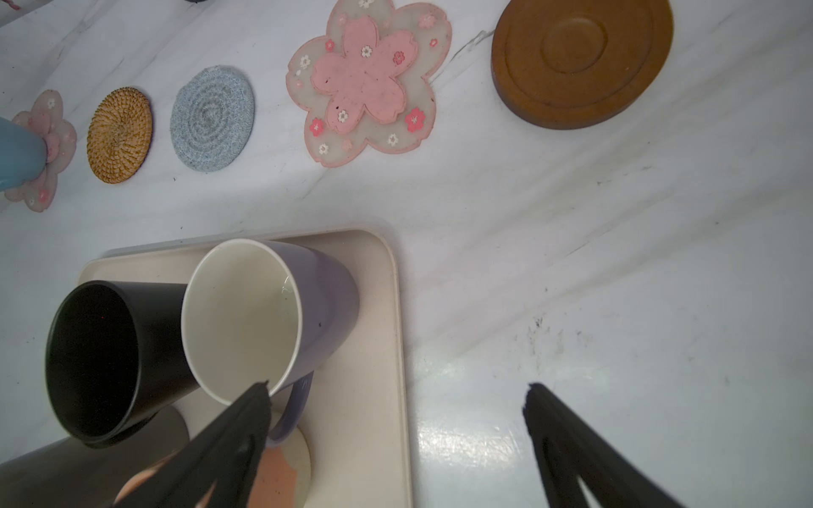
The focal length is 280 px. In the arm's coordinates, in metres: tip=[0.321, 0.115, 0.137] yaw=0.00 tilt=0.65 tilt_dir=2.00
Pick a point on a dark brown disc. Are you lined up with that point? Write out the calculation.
Dark brown disc: pixel (580, 62)
Where the gripper would land if it went straight down: (442, 331)
Offset right in the image ≈ 0.099 m
Offset up in the image ≈ 0.176 m
Image right, in the arm's axes = (cos(yaw), sin(yaw)) = (cos(0.00), sin(0.00)) = (1.000, 0.000)
Image up, in the arm's axes = (-sin(yaw), cos(yaw)) = (0.000, 1.000)
Move = offset right × image right + offset up × image up = 0.099 × (1.000, 0.000) + 0.176 × (0.000, 1.000) = (0.099, 0.176) m
Target = tip + move = (0.321, 0.115) + (0.099, 0.176) = (0.420, 0.291) m
Distance to move = √(0.099² + 0.176²) = 0.202 m
Lined up (within 0.02 m)? 0.202 ≥ 0.02, so no
